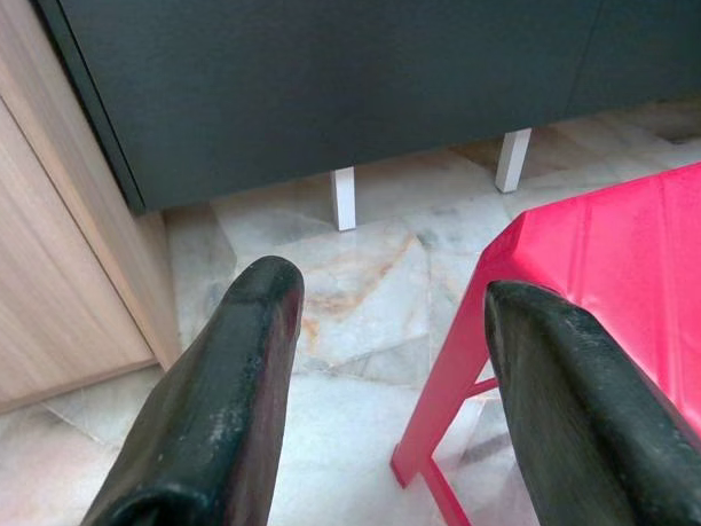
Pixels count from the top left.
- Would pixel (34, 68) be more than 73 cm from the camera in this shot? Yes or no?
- No.
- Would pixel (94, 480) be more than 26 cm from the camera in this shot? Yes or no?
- Yes.
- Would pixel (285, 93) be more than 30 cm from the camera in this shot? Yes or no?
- Yes.
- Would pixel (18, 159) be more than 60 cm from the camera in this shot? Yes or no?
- No.
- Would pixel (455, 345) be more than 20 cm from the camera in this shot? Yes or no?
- Yes.
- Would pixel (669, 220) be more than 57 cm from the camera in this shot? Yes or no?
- No.
